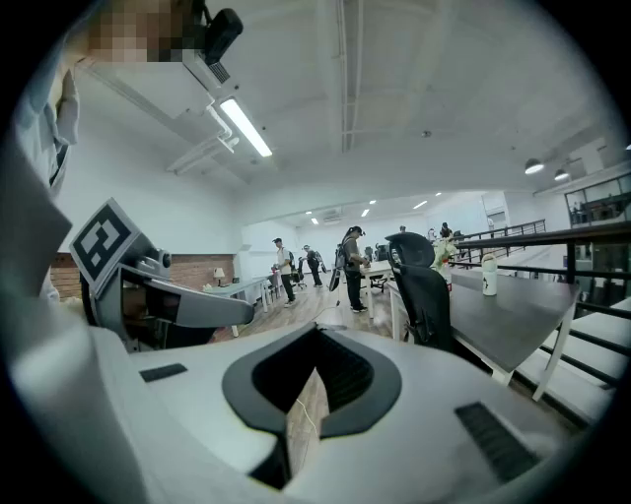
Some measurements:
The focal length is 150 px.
Q: Please give distance of the surface at [307, 240] from the surface at [408, 178]. [m] A rough figure will do. Tell me briefly.
A: ~3.7 m
Q: The surface at [307, 240] closer than the surface at [323, 317]?
A: No.
Q: What is the Euclidean distance between the surface at [297, 314] and the surface at [330, 319], in m? A rough figure will do. Tell me briefly.
A: Around 0.7 m, point to point.
